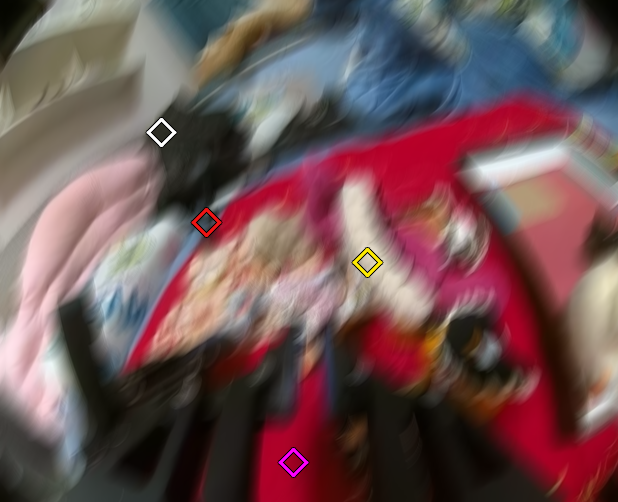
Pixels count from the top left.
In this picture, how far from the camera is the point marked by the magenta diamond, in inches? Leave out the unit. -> 4.8
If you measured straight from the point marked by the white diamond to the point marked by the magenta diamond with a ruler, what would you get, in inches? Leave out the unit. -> 47.0
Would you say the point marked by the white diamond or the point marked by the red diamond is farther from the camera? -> point marked by the white diamond
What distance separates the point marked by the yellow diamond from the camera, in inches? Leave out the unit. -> 5.9
